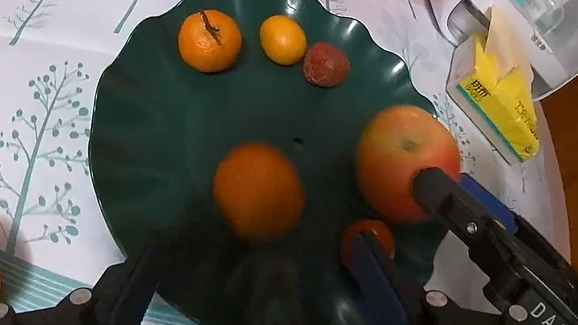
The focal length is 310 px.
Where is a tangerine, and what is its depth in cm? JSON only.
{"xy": [209, 40], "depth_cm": 16.7}
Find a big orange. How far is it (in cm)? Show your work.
Location: (258, 190)
Edge pixels: (234, 148), (282, 233)
Size in pixels = sqrt((282 - 234)**2 + (233 - 148)**2) = 98 px
Real size ~ 4.7 cm
Depth = focal length * real size / size in pixels = 310 * 4.7 / 98 = 14.9 cm
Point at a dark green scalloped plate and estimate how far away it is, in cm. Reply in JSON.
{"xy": [156, 116], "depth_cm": 16.8}
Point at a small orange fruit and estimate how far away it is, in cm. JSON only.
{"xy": [282, 39], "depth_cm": 19.5}
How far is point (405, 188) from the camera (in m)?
0.15
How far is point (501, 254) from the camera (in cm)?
8.1
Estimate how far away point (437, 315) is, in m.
0.06
